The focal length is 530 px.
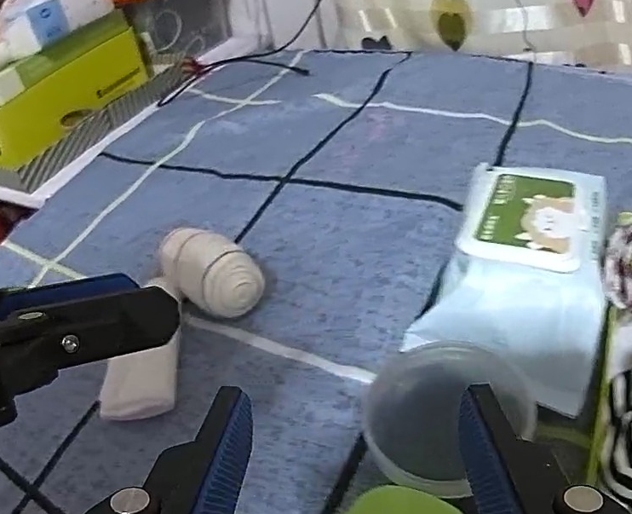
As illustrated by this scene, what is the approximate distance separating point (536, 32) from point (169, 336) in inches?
23.44

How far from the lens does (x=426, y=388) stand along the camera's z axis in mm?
212

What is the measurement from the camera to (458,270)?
256mm

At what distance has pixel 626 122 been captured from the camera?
44.2 centimetres

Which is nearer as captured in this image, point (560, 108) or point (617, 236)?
point (617, 236)

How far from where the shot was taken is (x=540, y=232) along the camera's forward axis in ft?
0.807

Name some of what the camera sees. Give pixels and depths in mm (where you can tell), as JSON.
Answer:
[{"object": "lime box", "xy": [54, 94], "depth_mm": 621}, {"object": "blue checked blanket", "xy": [198, 160], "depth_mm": 516}, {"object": "rolled white bandage", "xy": [212, 272], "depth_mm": 312}, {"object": "wipes pack", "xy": [524, 272], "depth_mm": 231}, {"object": "clear round tub", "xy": [437, 418]}, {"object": "white sock", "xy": [140, 382], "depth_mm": 295}]

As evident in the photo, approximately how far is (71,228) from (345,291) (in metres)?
0.295

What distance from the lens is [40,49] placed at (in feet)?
1.904

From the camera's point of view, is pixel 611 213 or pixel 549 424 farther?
pixel 611 213

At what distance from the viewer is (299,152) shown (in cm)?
48.8

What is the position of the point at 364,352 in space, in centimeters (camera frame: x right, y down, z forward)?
(2.8, 5.5, 29.9)

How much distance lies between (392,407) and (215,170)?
34.9cm

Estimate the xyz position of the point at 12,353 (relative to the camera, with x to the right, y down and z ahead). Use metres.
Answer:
(-0.074, 0.023, 0.111)

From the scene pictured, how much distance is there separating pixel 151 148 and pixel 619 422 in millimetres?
527

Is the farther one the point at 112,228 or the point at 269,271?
the point at 112,228

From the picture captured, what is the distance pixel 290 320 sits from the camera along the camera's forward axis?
332mm

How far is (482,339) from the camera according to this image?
23.7 centimetres
